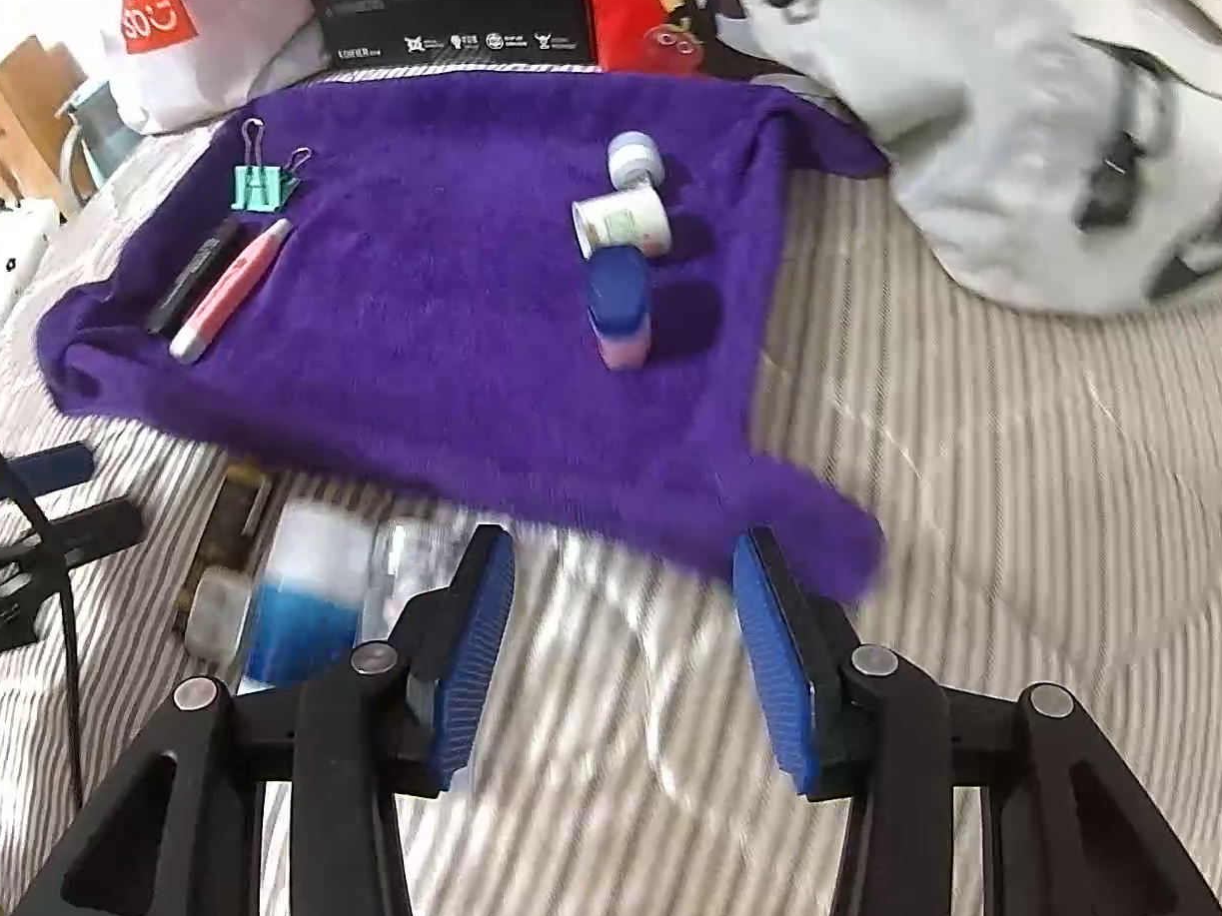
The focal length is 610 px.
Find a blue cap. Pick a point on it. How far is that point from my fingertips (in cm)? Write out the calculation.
Where the fingertips would meet: at (629, 553), depth ≈ 12.9 cm
Blue cap: at (619, 276), depth ≈ 19.8 cm
Ahead = object depth − fingertip depth = 19.8 − 12.9 = 6.9 cm
Right of the fingertips ≈ -0.2 cm
Down from the fingertips ≈ -7.2 cm
Total distance = √(ahead² + right² + down²) = √(6.9² + (-0.2)² + (-7.2)²) = 10.0 cm
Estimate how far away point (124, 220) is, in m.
0.339
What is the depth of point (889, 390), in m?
0.212
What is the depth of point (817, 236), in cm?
25.5
